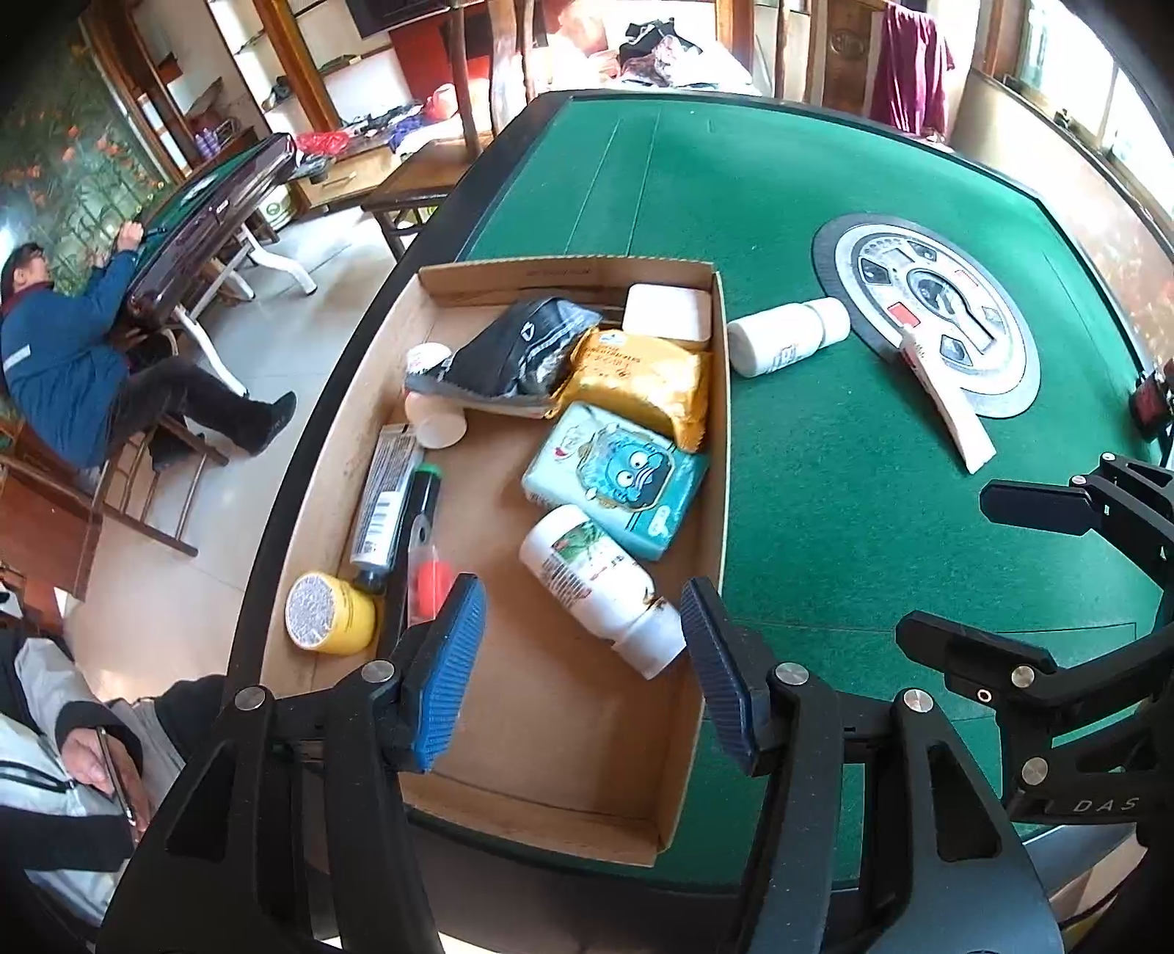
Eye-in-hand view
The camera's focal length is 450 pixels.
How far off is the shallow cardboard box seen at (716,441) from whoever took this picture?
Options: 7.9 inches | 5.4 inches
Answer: 7.9 inches
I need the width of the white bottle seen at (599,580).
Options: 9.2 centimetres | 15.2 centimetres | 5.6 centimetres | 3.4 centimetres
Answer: 3.4 centimetres
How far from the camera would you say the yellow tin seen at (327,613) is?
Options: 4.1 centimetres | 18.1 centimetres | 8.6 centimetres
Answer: 18.1 centimetres
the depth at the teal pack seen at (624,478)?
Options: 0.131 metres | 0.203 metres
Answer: 0.203 metres
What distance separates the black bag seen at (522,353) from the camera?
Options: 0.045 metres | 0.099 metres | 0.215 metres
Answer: 0.215 metres
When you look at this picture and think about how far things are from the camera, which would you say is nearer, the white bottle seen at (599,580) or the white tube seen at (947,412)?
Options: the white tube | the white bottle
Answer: the white bottle
